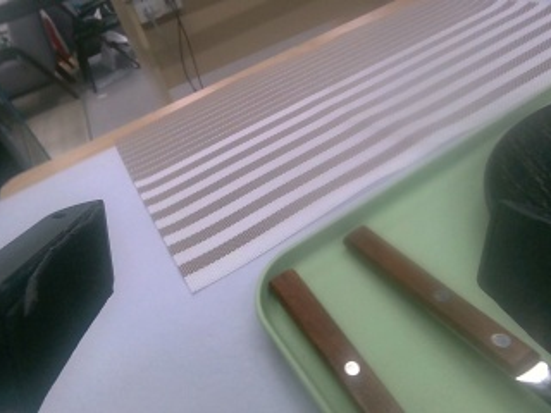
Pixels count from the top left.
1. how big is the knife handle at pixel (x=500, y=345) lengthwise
Looks like 9.4 centimeters.
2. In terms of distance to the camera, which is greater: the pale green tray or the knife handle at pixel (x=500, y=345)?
Farther: the pale green tray
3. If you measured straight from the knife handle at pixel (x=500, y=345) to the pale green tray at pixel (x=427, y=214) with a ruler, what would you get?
About 8.8 centimeters.
